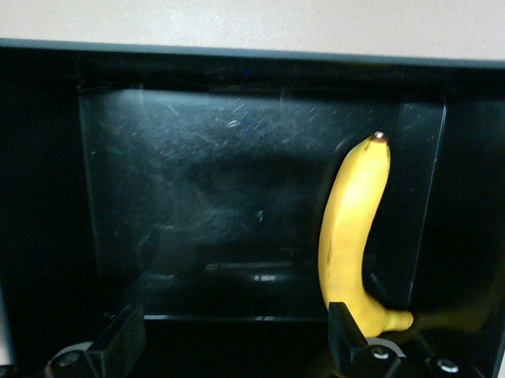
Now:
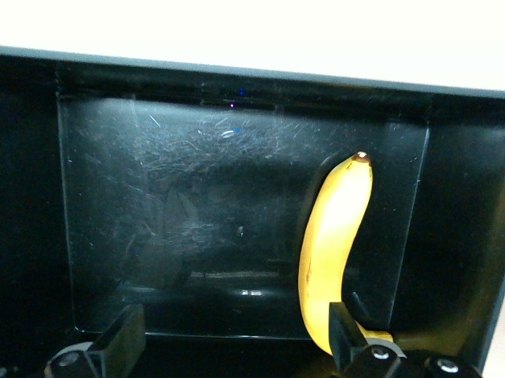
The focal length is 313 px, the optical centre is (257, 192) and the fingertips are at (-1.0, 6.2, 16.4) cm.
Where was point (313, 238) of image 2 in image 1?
[332, 220]
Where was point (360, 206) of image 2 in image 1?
[378, 187]
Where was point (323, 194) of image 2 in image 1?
[341, 176]
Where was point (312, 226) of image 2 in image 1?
[331, 209]
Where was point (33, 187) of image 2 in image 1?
[58, 180]
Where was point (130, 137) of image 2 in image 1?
[149, 127]
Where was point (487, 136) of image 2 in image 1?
out of view
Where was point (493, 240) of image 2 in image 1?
out of view
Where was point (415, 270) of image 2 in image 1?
[433, 251]
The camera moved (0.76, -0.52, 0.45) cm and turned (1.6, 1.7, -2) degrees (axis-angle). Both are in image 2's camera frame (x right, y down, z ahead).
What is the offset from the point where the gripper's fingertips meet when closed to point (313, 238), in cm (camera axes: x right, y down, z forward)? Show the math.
In image 1: (332, 220)
Lens distortion: small
Without the rotation = (332, 220) rotated by (-1.6, -1.7, 2) degrees = (321, 231)
Parallax in x = 321 - 313 = 8 px, too small to triangulate
Depth: about 24.7 cm
Right of the camera = (x - centre x) * depth / focal length = (313 - 257) * 24.7 / 313 = 4.4 cm
Down from the camera = (y - centre y) * depth / focal length = (238 - 192) * 24.7 / 313 = 3.6 cm
Offset = (right, down, depth) - fingertips = (4.4, 3.6, 24.7) - (-1.0, 6.2, 16.4) = (5.4, -2.6, 8.3) cm
Between the fingers? no
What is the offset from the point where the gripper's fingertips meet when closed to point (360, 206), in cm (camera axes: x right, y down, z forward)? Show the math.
In image 1: (378, 187)
Lens distortion: small
Without the rotation = (378, 187) rotated by (-1.6, -1.7, 2) degrees = (367, 200)
Parallax in x = 367 - 360 = 7 px, too small to triangulate
Depth: about 23.9 cm
Right of the camera = (x - centre x) * depth / focal length = (360 - 257) * 23.9 / 313 = 7.9 cm
Down from the camera = (y - centre y) * depth / focal length = (206 - 192) * 23.9 / 313 = 1.1 cm
Offset = (right, down, depth) - fingertips = (7.9, 1.1, 23.9) - (-1.0, 6.2, 16.4) = (8.9, -5.1, 7.5) cm
Between the fingers? no
